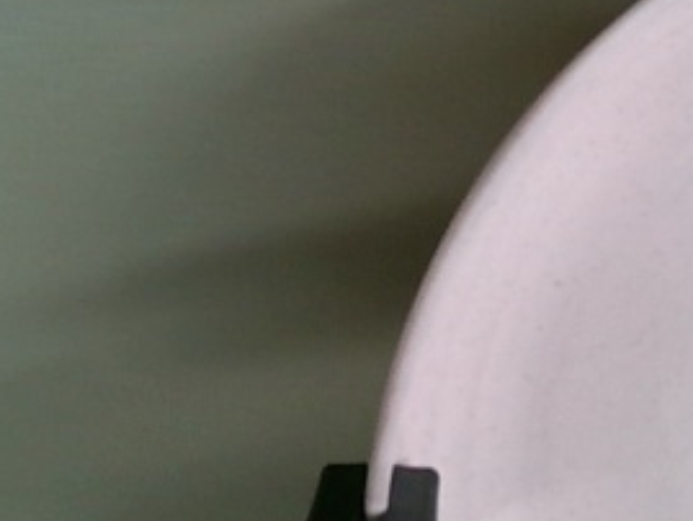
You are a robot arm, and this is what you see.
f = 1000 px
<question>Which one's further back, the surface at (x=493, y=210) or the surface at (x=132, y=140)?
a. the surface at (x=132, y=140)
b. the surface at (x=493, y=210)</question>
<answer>a</answer>
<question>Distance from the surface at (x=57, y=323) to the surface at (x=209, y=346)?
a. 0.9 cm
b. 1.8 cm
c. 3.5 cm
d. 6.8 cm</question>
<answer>c</answer>
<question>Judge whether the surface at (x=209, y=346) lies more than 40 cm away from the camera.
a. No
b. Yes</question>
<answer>a</answer>
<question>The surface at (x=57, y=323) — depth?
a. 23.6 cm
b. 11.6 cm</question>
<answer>a</answer>
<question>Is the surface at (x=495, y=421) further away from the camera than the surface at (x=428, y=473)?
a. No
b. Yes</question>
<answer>b</answer>
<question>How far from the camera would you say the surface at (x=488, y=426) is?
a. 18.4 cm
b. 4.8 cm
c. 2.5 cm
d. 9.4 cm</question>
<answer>a</answer>
